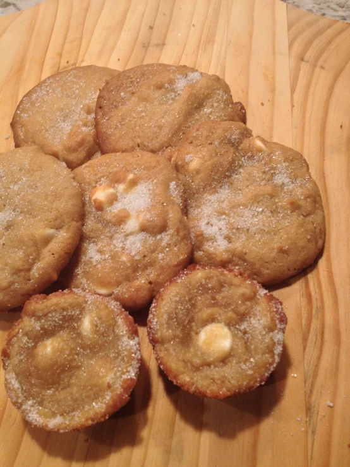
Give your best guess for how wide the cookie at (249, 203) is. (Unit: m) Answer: 0.080 metres
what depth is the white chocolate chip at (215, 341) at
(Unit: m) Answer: 0.226 metres
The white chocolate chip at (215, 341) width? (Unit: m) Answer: 0.013 metres
